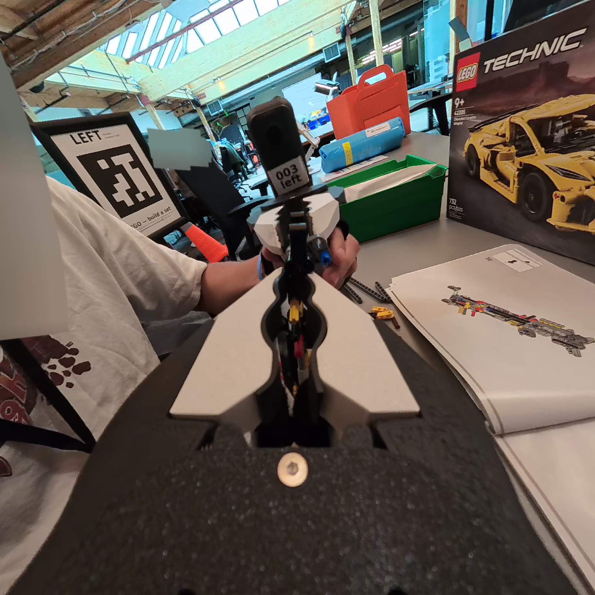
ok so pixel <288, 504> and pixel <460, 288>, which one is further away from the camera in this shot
Pixel <460, 288>

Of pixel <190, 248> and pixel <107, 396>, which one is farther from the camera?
Pixel <190, 248>

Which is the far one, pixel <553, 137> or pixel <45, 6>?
Pixel <45, 6>

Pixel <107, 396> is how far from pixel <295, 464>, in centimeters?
37.5 centimetres

